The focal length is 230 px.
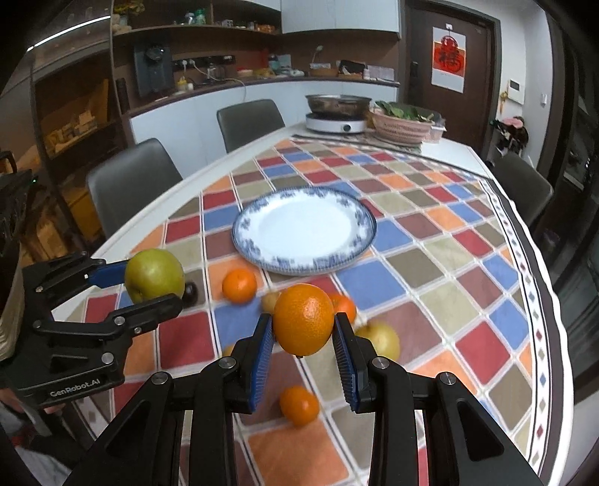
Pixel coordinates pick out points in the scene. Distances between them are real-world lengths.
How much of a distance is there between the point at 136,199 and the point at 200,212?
1.748 feet

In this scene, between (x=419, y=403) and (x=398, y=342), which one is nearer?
(x=419, y=403)

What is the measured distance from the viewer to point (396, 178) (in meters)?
0.490

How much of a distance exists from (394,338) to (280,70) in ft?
8.184

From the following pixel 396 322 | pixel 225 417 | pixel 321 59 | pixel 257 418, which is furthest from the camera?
pixel 321 59

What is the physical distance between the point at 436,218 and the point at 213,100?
50.13 inches

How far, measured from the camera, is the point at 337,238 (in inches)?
13.00

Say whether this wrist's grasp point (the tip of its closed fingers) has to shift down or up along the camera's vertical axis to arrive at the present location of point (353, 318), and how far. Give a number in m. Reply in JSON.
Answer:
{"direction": "down", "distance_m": 0.023}

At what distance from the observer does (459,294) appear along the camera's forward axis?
25.0cm

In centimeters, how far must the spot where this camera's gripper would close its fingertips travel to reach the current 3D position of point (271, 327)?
2.2

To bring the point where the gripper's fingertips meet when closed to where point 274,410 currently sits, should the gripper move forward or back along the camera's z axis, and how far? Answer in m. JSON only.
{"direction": "forward", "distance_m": 0.042}

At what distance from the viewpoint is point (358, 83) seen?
4.836 feet

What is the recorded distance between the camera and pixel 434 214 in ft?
1.252

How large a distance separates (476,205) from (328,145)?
48.1 centimetres

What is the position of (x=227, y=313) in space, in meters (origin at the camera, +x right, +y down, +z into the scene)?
(-0.087, 0.064, 0.248)

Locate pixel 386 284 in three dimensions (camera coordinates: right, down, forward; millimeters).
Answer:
(102, 33, 270)

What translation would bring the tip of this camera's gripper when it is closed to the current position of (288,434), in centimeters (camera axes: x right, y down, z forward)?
(-1.4, 11.5, 2.5)

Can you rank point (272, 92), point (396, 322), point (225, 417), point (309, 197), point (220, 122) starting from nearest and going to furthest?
1. point (225, 417)
2. point (396, 322)
3. point (309, 197)
4. point (220, 122)
5. point (272, 92)

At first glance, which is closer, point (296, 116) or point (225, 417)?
point (225, 417)

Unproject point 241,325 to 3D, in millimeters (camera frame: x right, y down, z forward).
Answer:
(-66, 74, 237)

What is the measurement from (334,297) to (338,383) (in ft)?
0.273

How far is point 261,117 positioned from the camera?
36.42 inches

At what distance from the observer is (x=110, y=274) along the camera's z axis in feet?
0.437

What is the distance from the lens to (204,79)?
3.908ft

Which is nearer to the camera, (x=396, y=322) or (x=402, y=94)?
(x=396, y=322)

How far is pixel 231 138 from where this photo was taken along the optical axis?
0.836 meters

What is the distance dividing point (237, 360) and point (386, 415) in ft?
0.185
